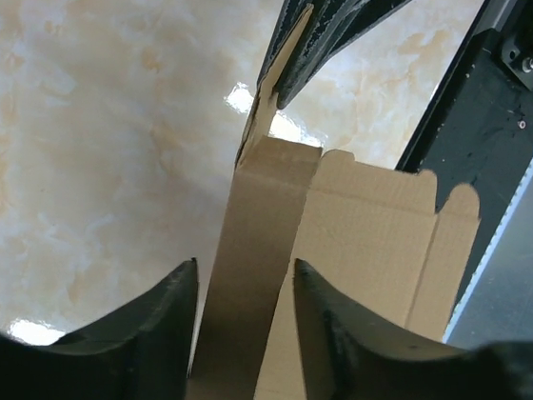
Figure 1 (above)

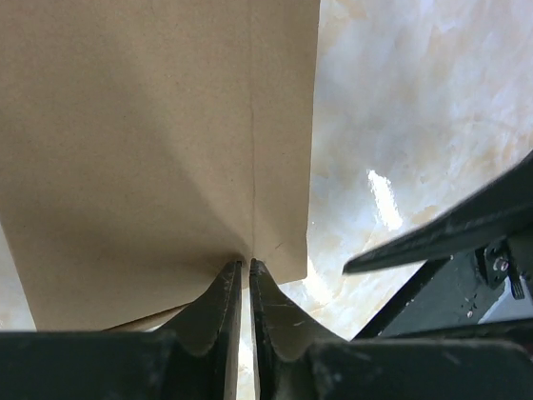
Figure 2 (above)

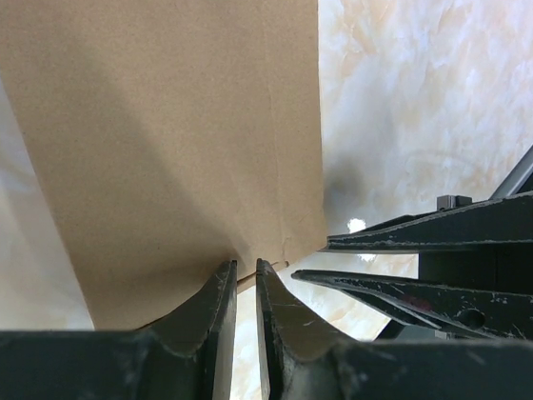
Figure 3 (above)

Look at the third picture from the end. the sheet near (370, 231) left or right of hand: Right.
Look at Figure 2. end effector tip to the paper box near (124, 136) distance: 69 mm.
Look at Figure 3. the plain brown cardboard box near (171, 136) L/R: Left.
